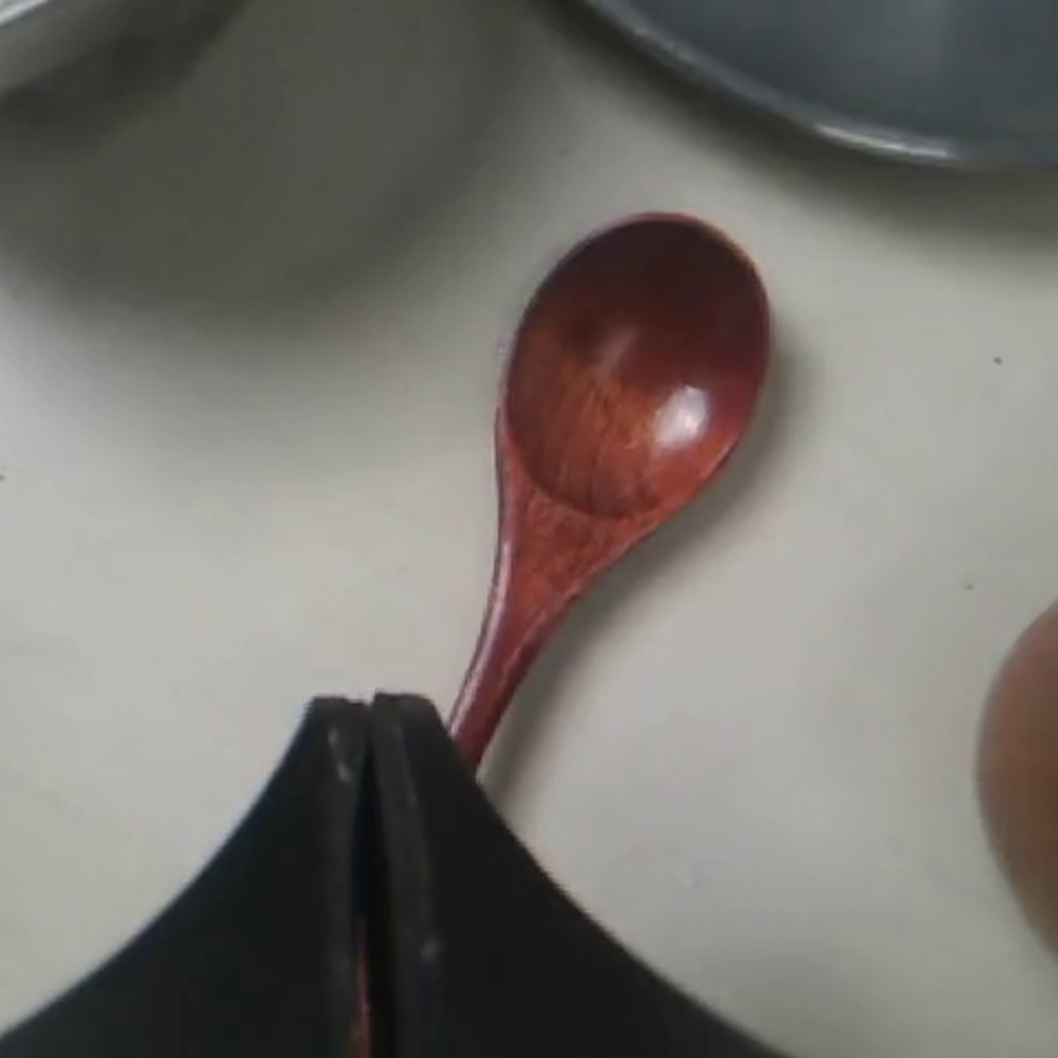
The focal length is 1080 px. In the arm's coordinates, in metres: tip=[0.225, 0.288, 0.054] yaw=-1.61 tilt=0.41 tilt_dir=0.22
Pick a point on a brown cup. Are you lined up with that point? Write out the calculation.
Brown cup: pixel (1043, 772)
Going straight down, the gripper lands at: (411, 688)
Error right in the image: about 0.084 m
Error up in the image: about -0.004 m
Image right, in the arm's axes = (cos(yaw), sin(yaw)) = (cos(-1.61), sin(-1.61)) = (-0.039, -0.999)
Image up, in the arm's axes = (-sin(yaw), cos(yaw)) = (0.999, -0.039)
Move = error right * image right + error up * image up = 0.084 * (-0.039, -0.999) + (-0.004) * (0.999, -0.039) = (-0.007, -0.084) m
Goal = tip + move = (0.225, 0.288) + (-0.007, -0.084) = (0.218, 0.204) m
Distance to move = sqrt((-0.007)^2 + (-0.084)^2) = 0.084 m
Lined up (within 0.02 m)? 0.084 >= 0.02, so no
